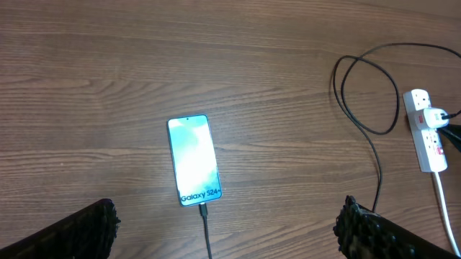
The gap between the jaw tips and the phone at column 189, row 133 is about 34.3 centimetres.
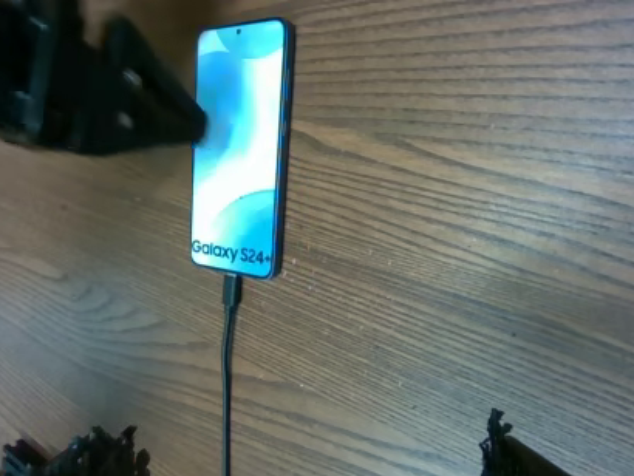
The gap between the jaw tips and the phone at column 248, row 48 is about 27.8 centimetres.
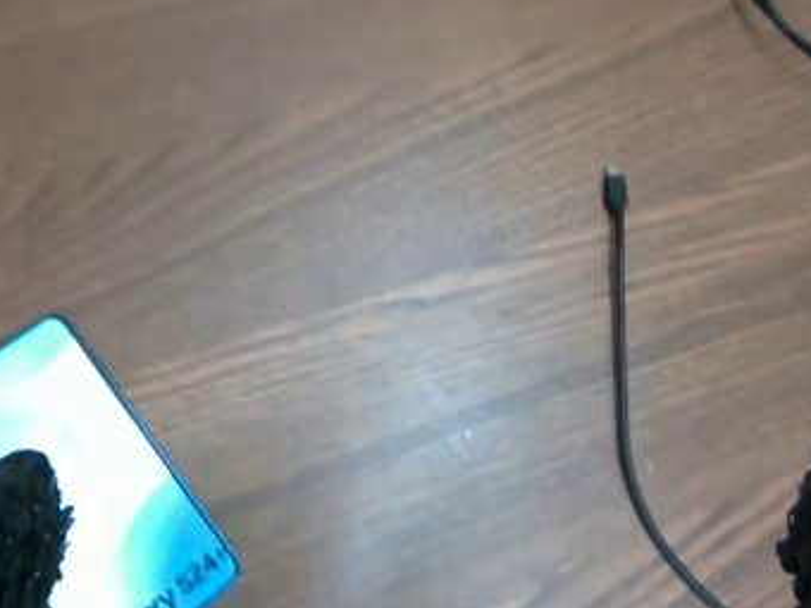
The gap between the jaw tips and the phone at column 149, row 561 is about 31.1 centimetres.
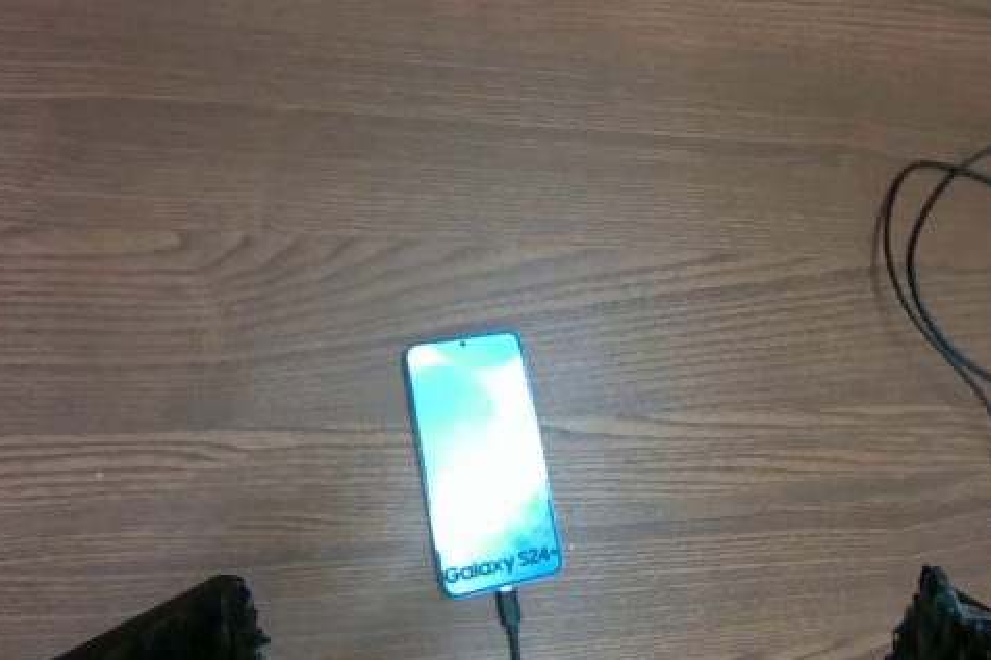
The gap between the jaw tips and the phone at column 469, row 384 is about 34.3 centimetres.
